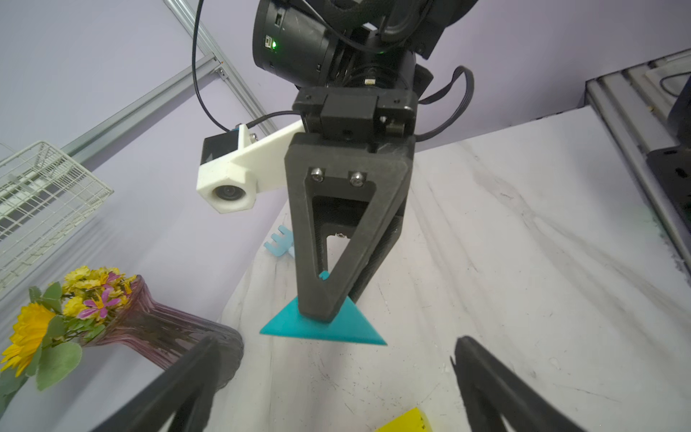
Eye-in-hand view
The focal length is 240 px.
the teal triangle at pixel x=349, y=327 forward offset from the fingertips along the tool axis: 1.1 cm.
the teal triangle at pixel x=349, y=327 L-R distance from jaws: 0.4 cm right.
